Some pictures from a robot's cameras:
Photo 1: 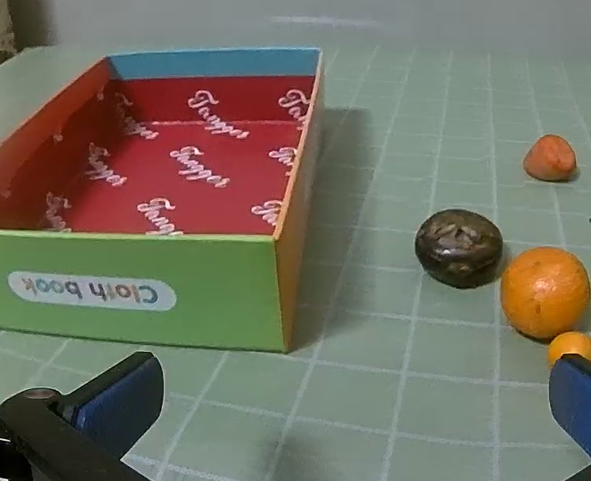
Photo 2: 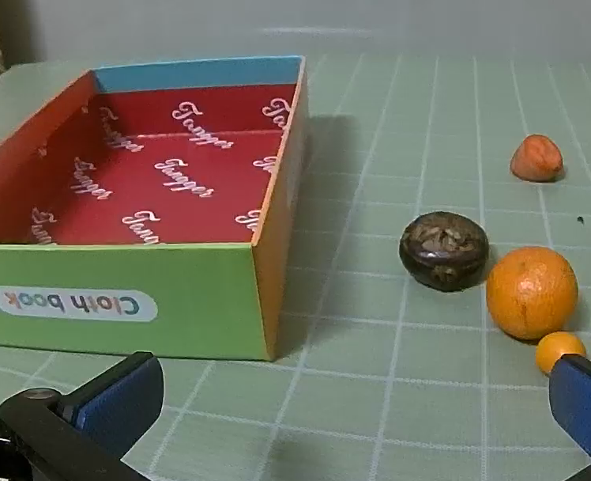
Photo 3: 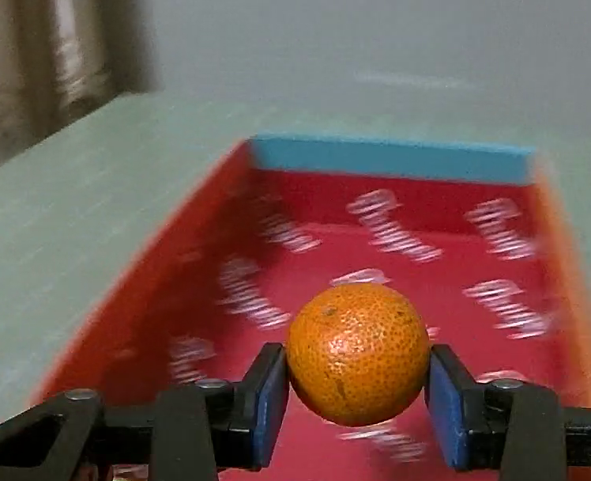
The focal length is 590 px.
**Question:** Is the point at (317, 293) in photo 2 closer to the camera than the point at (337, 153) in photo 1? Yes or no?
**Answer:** yes

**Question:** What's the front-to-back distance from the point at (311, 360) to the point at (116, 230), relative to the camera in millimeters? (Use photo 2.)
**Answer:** about 94 millimetres

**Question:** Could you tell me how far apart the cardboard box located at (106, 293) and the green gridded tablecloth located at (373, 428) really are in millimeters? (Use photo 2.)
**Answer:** about 115 millimetres

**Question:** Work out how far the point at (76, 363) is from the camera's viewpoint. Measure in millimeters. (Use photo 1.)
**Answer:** about 242 millimetres

